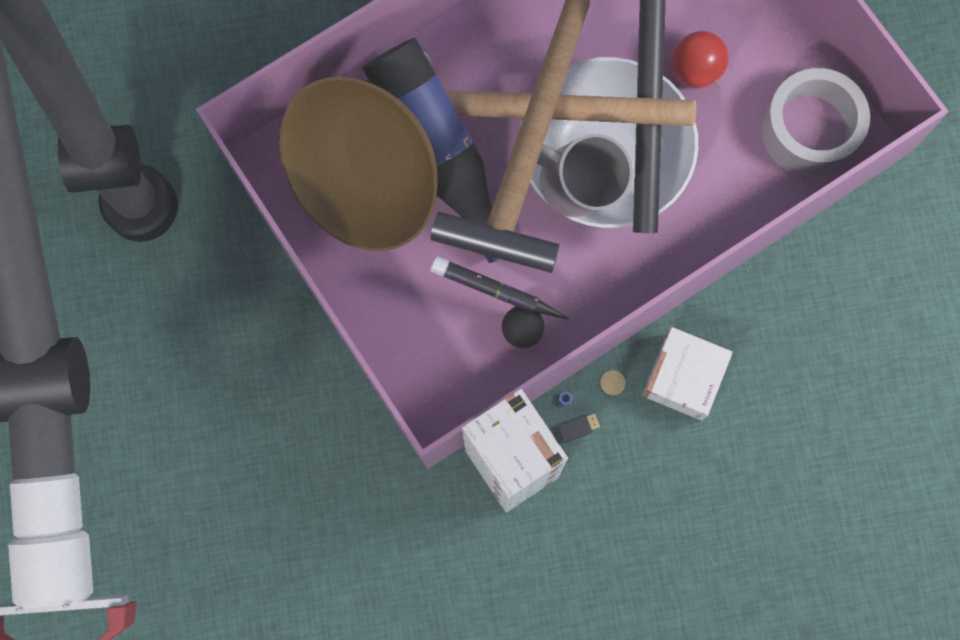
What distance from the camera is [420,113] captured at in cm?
133.7

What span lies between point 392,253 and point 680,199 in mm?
302

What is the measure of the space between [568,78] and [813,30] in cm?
27.6

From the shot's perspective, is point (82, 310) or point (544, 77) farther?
point (82, 310)

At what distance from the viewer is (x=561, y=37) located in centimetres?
135.0

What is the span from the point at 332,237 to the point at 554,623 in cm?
44.8

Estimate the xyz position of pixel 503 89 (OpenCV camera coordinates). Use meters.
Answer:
(0.025, -0.242, 1.462)

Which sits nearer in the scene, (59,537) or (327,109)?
(59,537)

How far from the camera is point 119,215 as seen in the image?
140.4 centimetres

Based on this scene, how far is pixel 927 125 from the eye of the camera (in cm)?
132.8

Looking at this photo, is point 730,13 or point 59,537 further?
point 730,13

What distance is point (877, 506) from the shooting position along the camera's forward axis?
1373 millimetres

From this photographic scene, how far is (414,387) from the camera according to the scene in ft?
4.587

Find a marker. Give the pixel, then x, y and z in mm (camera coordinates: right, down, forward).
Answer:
(492, 287), at (12, -32, 1361)

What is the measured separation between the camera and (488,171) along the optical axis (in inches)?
56.84

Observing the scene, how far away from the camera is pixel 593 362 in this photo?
1405mm

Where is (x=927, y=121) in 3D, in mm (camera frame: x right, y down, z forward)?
(427, -189, 1328)

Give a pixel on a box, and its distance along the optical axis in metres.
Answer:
[687, 374], 1.361 metres

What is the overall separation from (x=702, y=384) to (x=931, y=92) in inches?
13.98
